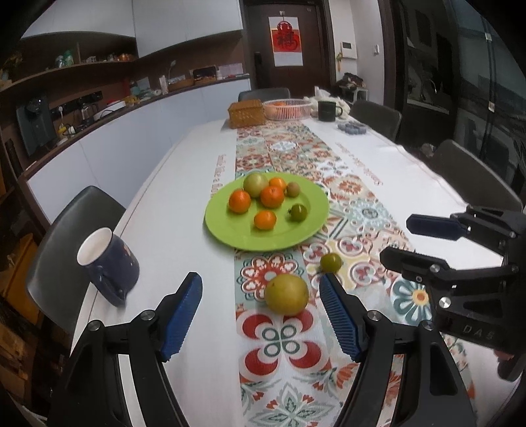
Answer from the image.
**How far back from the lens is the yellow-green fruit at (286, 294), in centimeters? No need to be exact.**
Somewhere near 20 cm.

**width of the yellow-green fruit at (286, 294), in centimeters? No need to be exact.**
My estimate is 5 cm.

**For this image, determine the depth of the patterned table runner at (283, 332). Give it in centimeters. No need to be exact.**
It's about 21 cm away.

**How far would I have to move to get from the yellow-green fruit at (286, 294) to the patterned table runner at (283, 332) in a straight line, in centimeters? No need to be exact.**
I get 5 cm.

